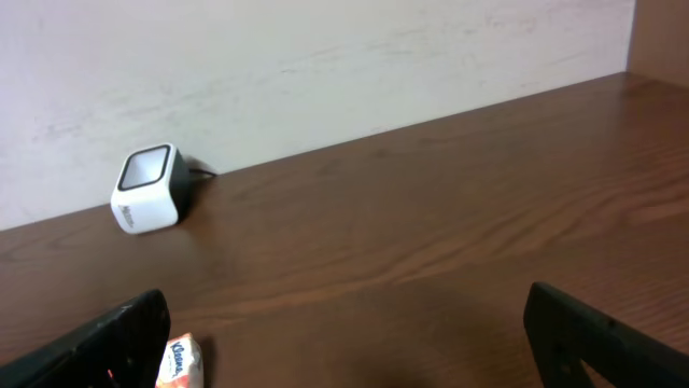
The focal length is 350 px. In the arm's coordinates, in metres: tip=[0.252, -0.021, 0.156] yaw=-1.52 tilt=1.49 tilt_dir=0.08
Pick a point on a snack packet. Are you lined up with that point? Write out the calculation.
Snack packet: pixel (178, 365)
Where the gripper would land if lowered straight down: below the picture
Gap right in the picture ≈ -0.158 m
Gap up in the picture ≈ 0.095 m
Picture right, in the arm's axes = (cos(yaw), sin(yaw)) = (cos(-1.52), sin(-1.52)) = (0.051, -0.999)
Picture up, in the arm's axes = (-sin(yaw), cos(yaw)) = (0.999, 0.051)
Move = gap right × picture right + gap up × picture up = -0.158 × (0.051, -0.999) + 0.095 × (0.999, 0.051) = (0.087, 0.163) m
Target = tip + move = (0.252, -0.021) + (0.087, 0.163) = (0.339, 0.142) m
Distance to move = √(0.087² + 0.163²) = 0.185 m
Lined up (within 0.02 m)? 0.185 ≥ 0.02, so no
